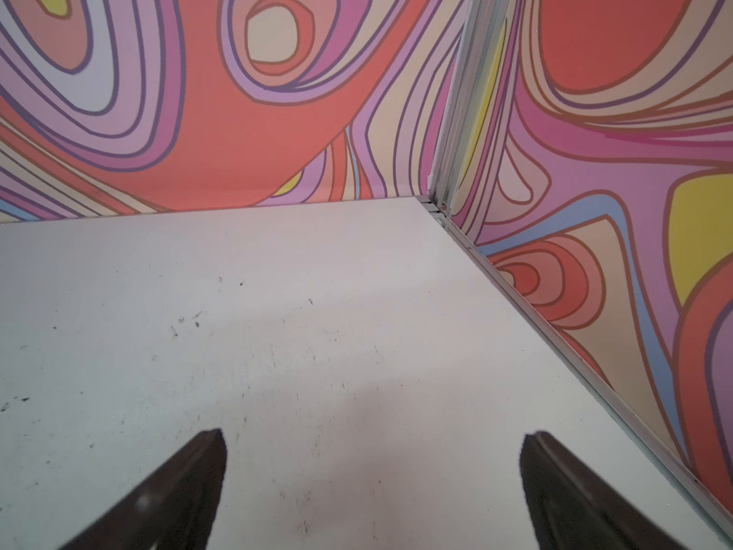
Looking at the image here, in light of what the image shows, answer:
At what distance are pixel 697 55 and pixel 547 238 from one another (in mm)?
187

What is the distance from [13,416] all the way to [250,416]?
143 millimetres

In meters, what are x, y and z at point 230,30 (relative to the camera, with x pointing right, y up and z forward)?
(-0.148, 0.249, 0.343)

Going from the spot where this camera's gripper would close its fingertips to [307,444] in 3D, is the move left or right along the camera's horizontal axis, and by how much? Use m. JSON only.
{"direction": "left", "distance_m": 0.043}

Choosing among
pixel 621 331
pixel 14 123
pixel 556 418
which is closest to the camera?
pixel 556 418

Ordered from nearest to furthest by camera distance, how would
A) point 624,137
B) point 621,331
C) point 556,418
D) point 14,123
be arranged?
point 556,418 → point 624,137 → point 621,331 → point 14,123

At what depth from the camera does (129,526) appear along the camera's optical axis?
0.208 feet

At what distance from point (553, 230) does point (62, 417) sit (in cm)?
46.5

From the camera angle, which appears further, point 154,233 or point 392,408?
point 154,233

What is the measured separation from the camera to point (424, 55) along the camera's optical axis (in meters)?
0.41

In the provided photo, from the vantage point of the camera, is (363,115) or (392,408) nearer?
(392,408)

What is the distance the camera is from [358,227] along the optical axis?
1.325 ft

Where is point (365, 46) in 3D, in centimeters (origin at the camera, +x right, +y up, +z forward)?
(0.0, 26.9, 38.9)

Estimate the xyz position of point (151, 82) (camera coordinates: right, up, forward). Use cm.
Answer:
(-23.4, 19.6, 34.6)

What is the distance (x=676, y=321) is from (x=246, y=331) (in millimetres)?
373

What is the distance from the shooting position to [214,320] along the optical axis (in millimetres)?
272

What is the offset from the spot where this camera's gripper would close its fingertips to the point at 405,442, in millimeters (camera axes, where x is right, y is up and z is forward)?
(22, -56, 113)

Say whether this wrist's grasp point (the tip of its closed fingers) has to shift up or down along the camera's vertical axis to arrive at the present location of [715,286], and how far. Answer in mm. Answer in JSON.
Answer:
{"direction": "up", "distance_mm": 42}

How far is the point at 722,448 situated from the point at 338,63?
524 mm

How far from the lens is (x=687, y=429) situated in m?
0.26

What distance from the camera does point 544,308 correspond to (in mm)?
386

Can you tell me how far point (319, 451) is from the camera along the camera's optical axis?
7.89 inches

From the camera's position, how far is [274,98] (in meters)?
0.39

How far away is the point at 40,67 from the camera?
315 millimetres

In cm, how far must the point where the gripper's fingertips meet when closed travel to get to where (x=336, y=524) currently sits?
11.3

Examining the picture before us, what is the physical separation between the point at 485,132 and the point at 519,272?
19.6 centimetres

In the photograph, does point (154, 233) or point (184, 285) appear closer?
point (184, 285)
